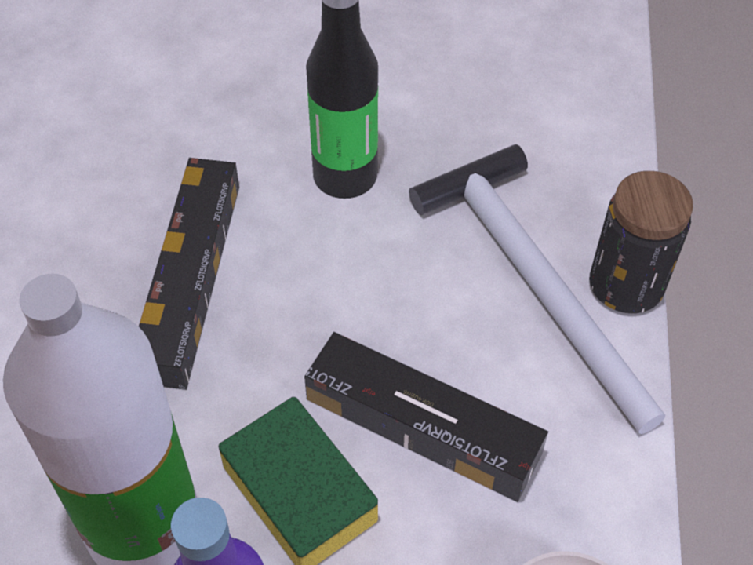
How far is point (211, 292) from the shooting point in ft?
3.218

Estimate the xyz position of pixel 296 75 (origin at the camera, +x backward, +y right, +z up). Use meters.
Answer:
(-1.131, -0.079, 0.204)

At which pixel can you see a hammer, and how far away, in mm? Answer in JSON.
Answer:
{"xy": [539, 273], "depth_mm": 968}

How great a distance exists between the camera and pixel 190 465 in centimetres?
89.3

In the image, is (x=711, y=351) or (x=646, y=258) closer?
(x=646, y=258)

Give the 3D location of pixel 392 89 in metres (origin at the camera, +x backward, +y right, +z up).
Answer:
(-1.121, 0.016, 0.189)

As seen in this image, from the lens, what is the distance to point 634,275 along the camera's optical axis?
923 millimetres

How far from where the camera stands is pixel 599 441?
907 mm

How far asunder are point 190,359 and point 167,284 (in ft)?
0.217

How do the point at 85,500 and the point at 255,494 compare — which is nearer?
the point at 85,500

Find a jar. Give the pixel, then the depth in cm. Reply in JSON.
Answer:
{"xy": [641, 241], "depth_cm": 89.0}

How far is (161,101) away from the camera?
43.71 inches

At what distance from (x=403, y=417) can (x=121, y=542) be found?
228 millimetres

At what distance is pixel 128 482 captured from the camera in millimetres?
712

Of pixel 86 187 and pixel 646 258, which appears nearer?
pixel 646 258

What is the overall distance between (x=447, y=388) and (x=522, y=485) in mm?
94

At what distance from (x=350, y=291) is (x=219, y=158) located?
195mm

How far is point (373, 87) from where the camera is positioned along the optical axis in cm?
94.7

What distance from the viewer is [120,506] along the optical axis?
73.3 centimetres
